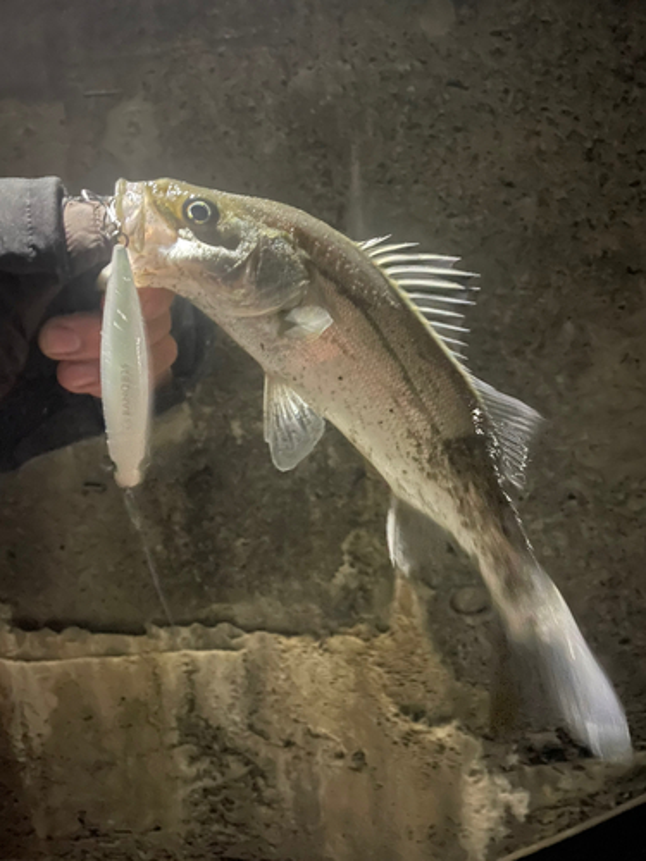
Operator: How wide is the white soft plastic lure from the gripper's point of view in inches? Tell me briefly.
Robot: Around 0.8 inches across.
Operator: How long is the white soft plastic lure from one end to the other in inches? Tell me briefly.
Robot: 4.3 inches, roughly.
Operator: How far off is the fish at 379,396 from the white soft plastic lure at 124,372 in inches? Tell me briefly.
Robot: Best guess: 4.7 inches.
